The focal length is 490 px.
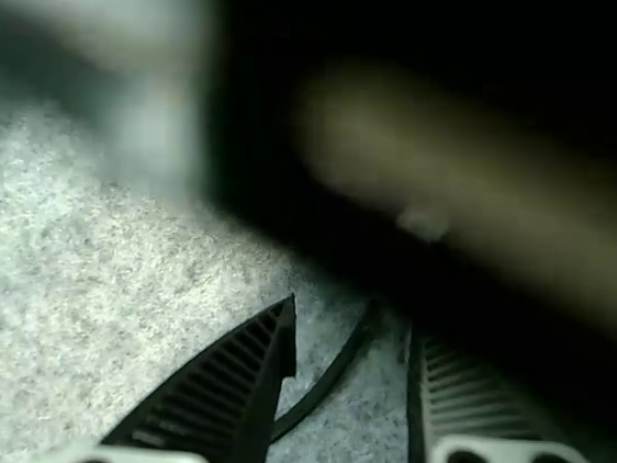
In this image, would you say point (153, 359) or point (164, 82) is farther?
point (153, 359)

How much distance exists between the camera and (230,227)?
5.26 inches

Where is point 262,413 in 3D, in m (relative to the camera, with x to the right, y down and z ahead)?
(-0.009, 0.037, 0.102)

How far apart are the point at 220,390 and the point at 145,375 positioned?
0.072m

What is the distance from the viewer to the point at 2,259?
14.1 cm

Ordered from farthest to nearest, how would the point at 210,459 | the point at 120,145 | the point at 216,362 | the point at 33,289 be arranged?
1. the point at 33,289
2. the point at 120,145
3. the point at 216,362
4. the point at 210,459

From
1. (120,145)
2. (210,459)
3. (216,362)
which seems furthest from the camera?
(120,145)

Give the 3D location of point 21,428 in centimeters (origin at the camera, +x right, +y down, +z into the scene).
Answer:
(-9.6, 6.6, 17.0)

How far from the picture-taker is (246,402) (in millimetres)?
93

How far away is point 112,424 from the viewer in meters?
0.166

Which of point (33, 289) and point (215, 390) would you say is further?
point (33, 289)

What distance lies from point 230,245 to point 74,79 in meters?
0.054

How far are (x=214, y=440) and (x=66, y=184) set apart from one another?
3.19 inches

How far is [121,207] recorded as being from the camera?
13.2 cm

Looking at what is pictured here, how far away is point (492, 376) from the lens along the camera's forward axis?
9.1cm

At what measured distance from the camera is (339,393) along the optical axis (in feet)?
0.507

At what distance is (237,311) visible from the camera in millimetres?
143

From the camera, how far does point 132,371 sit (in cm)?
15.5

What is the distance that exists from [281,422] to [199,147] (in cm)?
9.2

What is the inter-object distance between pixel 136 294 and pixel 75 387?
44 mm

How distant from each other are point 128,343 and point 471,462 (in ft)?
0.358

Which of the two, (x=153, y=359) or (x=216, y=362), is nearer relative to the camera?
(x=216, y=362)

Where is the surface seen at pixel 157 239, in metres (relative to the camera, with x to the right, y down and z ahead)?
(-0.041, 0.002, 0.135)
